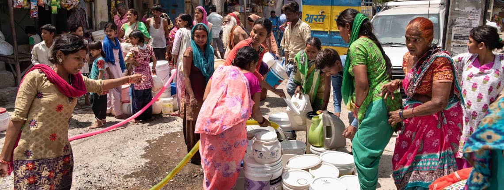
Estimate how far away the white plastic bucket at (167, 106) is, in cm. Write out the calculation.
Edge pixels: (166, 97), (166, 114)
Real size ≈ 29.9 cm
Apparent size = 114 - 97 = 17 px
Focal length ≈ 350 px
Distance = focal length · real size / apparent size = 350 · 29.9 / 17 = 615.6 cm
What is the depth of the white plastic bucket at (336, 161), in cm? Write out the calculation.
Edge pixels: (321, 160), (354, 160)
Real size ≈ 32.0 cm
Apparent size = 354 - 321 = 33 px
Distance = focal length · real size / apparent size = 350 · 32.0 / 33 = 339.4 cm
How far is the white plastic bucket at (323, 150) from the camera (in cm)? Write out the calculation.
Edge pixels: (309, 147), (335, 150)
Real size ≈ 29.2 cm
Apparent size = √((335 - 309)² + (150 - 147)²) = 26 px
Distance = focal length · real size / apparent size = 350 · 29.2 / 26 = 393.1 cm
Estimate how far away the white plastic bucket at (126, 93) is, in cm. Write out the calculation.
Edge pixels: (125, 84), (126, 102)
Real size ≈ 32.6 cm
Apparent size = √((126 - 125)² + (102 - 84)²) = 18 px
Distance = focal length · real size / apparent size = 350 · 32.6 / 18 = 633.9 cm
